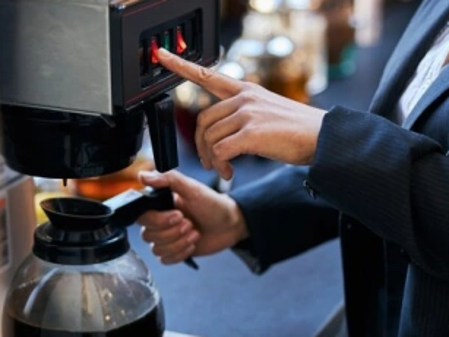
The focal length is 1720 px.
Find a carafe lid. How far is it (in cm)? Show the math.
Position in the image: (78, 233)
Opposite edges: (37, 227), (126, 238)
Span in the image = sqrt((126 - 37)^2 + (238 - 227)^2) = 90 px
True span: about 8.6 cm
Distance = focal length * true span / span in the image = 1720 * 8.6 / 90 = 164.4 cm
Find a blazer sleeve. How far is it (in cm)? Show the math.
Position in the image: (283, 217)
Opposite edges: (242, 255), (310, 194)
Span in the image = sqrt((310 - 242)^2 + (255 - 194)^2) = 91 px
True span: about 10.1 cm
Distance = focal length * true span / span in the image = 1720 * 10.1 / 91 = 190.9 cm
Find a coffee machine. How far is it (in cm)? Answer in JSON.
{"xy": [95, 113], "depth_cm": 147.0}
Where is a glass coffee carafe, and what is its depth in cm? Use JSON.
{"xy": [84, 301], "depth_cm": 164.7}
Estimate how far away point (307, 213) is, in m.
1.882
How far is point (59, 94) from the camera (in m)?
1.474
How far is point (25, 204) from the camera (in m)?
1.774
